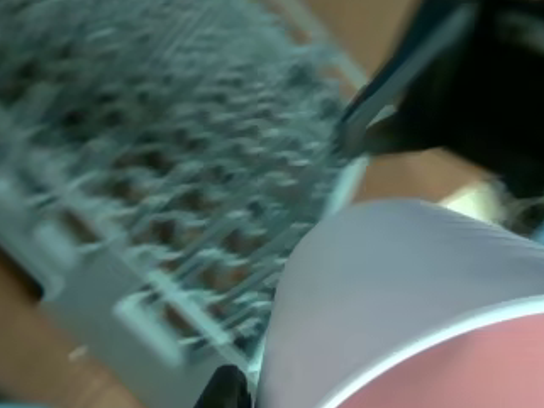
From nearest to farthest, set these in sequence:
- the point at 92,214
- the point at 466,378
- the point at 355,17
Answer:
the point at 466,378, the point at 92,214, the point at 355,17

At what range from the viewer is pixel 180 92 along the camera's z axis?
589 millimetres

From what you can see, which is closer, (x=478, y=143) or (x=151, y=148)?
(x=478, y=143)

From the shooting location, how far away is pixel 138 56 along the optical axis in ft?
1.873

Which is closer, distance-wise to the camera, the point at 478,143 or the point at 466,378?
the point at 466,378

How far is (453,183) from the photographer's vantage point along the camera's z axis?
97.6 centimetres

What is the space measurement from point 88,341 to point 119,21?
35.3 cm

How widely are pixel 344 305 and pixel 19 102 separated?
431mm

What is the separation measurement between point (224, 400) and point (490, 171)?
0.183m

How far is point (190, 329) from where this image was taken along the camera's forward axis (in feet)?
1.191

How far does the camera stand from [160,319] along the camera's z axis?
1.190ft

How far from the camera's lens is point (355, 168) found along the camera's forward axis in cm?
73.8

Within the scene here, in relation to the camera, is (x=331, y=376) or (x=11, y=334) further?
(x=11, y=334)

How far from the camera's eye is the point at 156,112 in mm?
547

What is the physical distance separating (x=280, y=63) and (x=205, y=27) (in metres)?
0.114

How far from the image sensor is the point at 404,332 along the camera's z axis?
0.066m

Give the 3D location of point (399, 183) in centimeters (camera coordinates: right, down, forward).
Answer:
(20.6, -3.3, 90.0)

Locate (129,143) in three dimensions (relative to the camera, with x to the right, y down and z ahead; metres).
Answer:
(-0.130, -0.056, 0.502)

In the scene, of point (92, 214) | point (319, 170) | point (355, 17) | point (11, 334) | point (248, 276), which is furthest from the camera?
point (355, 17)

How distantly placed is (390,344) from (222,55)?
65.7 centimetres

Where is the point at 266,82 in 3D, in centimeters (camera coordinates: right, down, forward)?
(-0.7, -15.9, 71.6)

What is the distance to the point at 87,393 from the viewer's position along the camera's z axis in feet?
1.227

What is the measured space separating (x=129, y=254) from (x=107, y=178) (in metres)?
0.153
